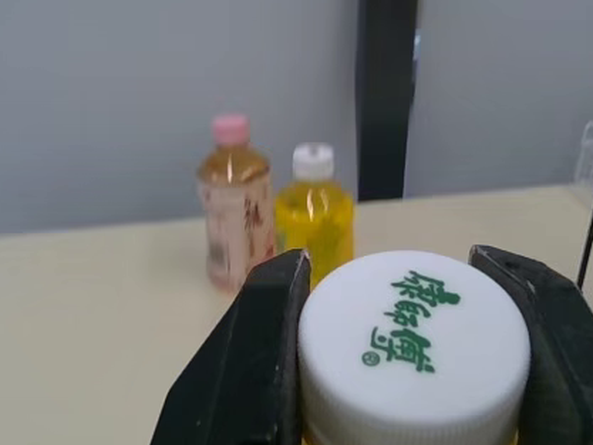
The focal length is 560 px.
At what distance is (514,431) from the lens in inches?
2.73

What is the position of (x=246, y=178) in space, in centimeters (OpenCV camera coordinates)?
(-3.8, -3.5, 44.7)

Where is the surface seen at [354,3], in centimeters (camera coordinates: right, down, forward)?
(6.9, -25.9, 65.1)

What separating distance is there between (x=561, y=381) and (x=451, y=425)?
0.044ft

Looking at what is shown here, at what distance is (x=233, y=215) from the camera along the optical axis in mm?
456

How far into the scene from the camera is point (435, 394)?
65mm

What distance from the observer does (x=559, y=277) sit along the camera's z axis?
7.7 cm

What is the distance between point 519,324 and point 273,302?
3.3 centimetres

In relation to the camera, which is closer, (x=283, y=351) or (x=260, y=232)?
(x=283, y=351)

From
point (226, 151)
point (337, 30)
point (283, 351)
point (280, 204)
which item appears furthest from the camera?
point (337, 30)

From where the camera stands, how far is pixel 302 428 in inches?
2.89

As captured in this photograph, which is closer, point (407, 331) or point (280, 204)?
point (407, 331)

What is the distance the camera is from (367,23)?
58.2 centimetres

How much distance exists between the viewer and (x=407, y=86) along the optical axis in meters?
0.616

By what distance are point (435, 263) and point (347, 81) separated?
0.641m

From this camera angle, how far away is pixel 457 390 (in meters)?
0.065

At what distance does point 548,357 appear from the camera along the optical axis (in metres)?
0.065

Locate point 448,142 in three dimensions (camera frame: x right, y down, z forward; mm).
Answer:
(189, -99, 680)

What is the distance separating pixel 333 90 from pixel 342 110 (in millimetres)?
29

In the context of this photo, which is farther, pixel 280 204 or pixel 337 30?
pixel 337 30

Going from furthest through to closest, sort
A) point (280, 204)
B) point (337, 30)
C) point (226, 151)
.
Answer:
1. point (337, 30)
2. point (226, 151)
3. point (280, 204)

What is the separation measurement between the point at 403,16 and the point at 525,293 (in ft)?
1.827
